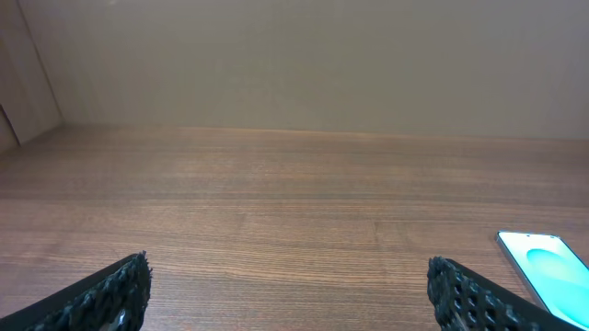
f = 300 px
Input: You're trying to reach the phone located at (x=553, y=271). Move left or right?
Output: right
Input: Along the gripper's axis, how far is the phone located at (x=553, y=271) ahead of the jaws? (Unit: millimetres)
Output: 156
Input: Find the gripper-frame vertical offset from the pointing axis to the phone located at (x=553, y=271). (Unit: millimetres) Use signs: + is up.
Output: -160
